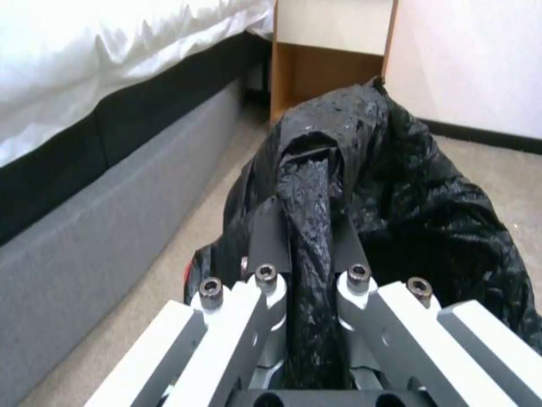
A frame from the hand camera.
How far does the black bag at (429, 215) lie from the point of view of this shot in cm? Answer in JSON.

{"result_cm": 22.6}

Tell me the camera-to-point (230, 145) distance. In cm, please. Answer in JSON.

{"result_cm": 104.7}

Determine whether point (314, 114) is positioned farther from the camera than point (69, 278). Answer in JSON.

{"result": false}

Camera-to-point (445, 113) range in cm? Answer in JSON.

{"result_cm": 117.4}

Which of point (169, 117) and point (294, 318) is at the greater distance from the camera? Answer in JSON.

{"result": "point (169, 117)"}

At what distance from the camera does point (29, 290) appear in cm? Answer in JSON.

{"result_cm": 38.4}

